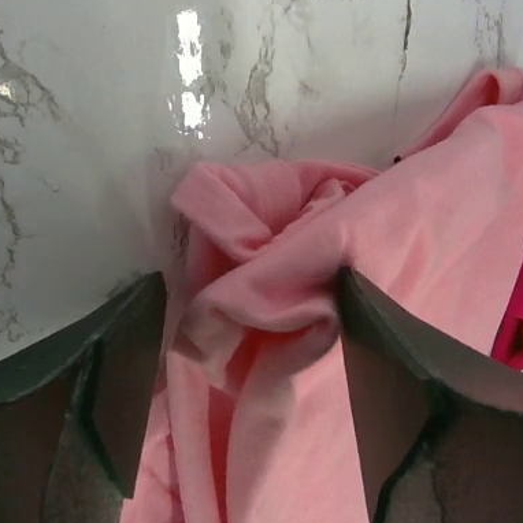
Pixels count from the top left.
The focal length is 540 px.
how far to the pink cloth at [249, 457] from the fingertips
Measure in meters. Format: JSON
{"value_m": 0.049}

